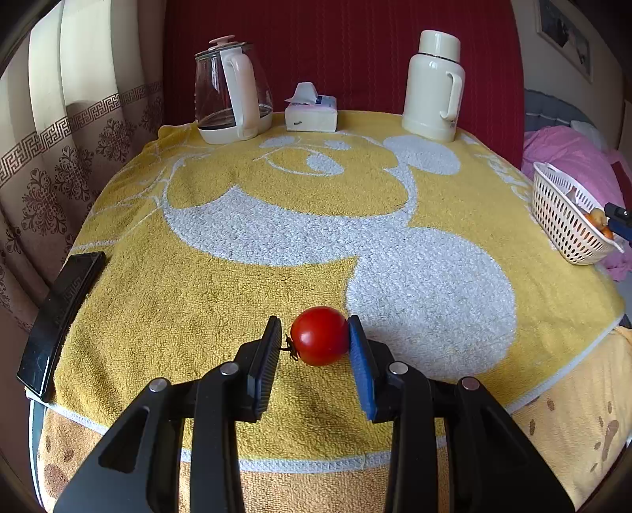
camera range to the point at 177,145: 0.381 meters
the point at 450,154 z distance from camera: 0.343 meters
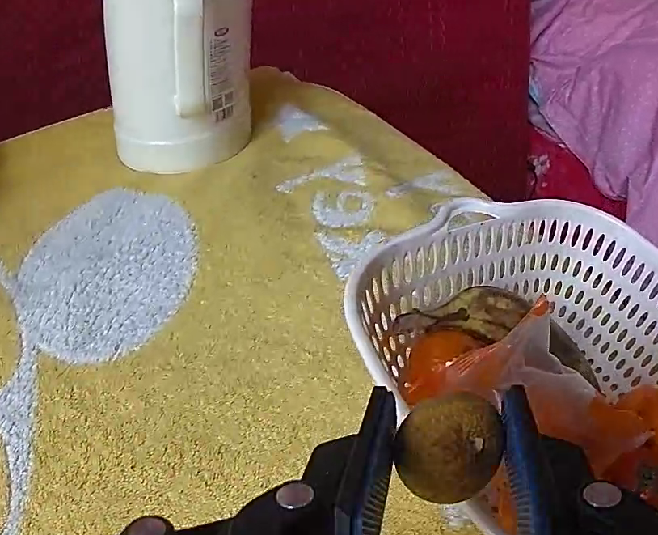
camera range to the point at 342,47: 0.922 meters
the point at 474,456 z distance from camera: 0.106 meters
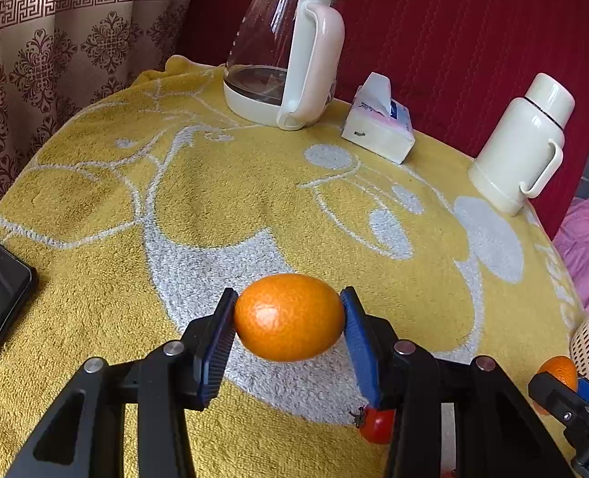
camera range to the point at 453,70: 0.684 meters
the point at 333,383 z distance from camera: 0.147 meters
